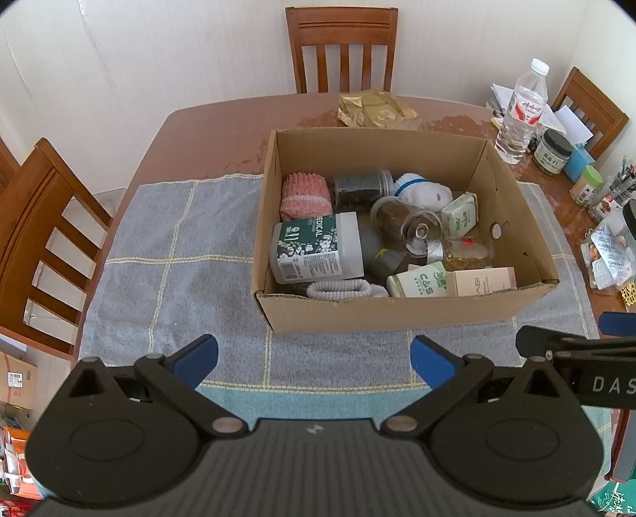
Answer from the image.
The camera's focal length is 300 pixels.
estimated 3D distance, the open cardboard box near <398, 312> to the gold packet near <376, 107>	35.8 centimeters
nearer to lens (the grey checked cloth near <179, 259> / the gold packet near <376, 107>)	the grey checked cloth
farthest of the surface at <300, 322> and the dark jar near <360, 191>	the dark jar near <360, 191>
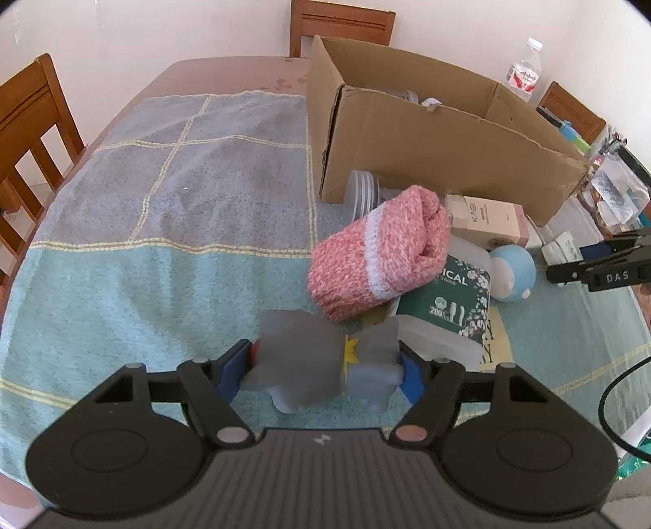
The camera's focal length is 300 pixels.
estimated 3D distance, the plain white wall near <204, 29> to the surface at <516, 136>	115.8 centimeters
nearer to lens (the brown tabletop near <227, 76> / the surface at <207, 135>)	the surface at <207, 135>
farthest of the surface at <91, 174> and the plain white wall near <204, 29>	the plain white wall near <204, 29>
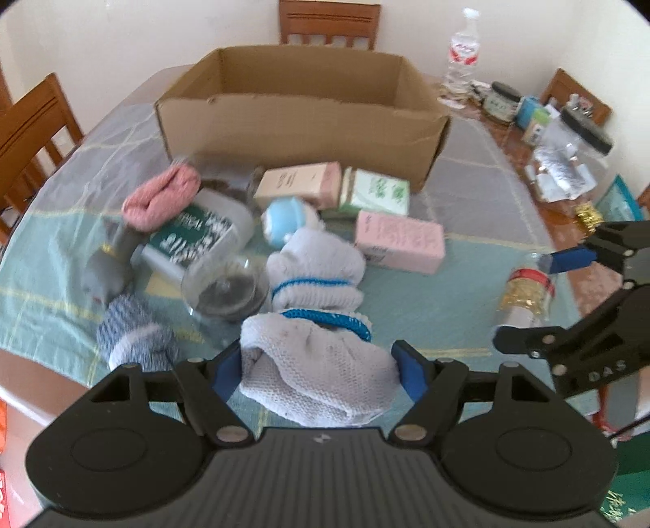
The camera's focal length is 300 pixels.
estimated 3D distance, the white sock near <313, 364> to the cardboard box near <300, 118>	22.4 centimeters
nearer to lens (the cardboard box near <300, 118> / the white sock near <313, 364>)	the white sock
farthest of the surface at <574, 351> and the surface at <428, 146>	the surface at <428, 146>
